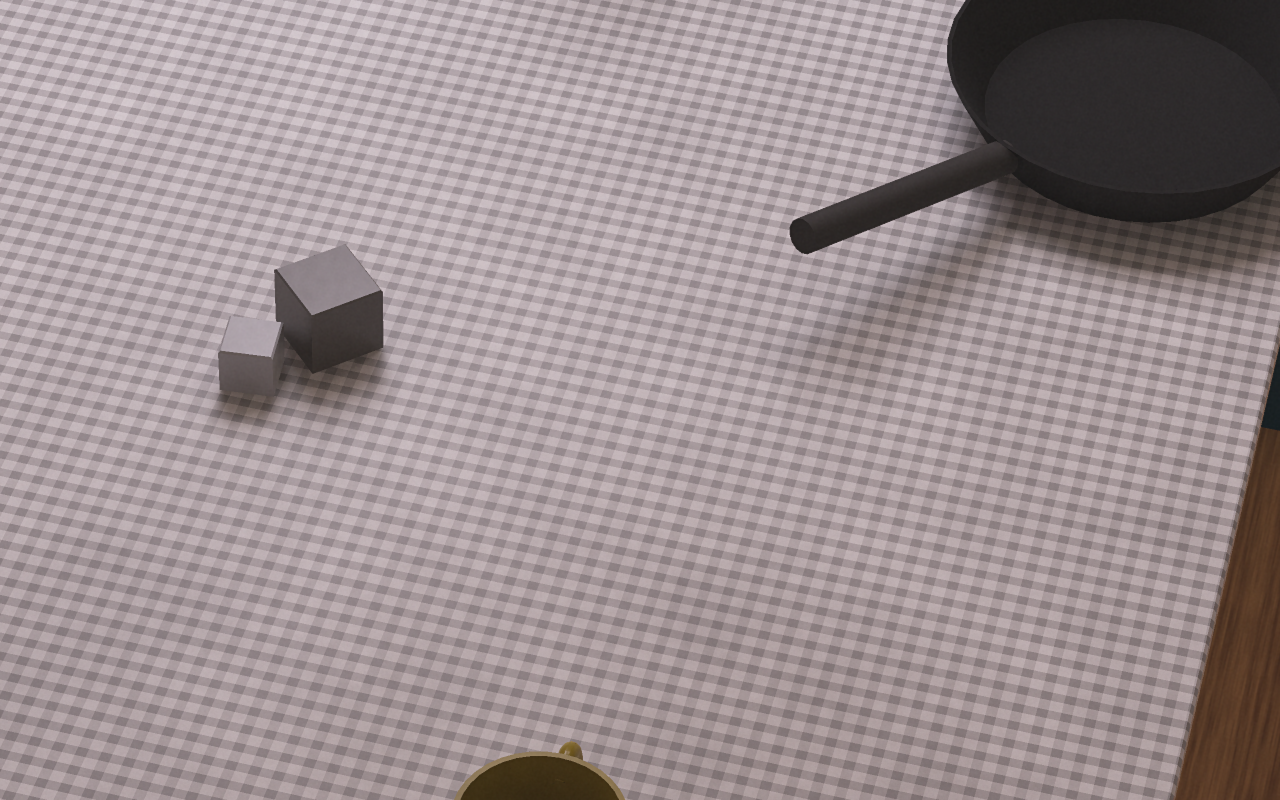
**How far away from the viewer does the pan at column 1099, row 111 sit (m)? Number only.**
2.79

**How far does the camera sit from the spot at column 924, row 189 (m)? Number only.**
2.65

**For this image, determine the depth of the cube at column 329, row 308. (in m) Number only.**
2.57

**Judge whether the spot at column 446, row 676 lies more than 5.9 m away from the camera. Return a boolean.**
false

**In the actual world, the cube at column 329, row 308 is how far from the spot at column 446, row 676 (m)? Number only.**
0.26

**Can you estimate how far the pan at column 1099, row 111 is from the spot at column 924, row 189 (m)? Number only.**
0.19

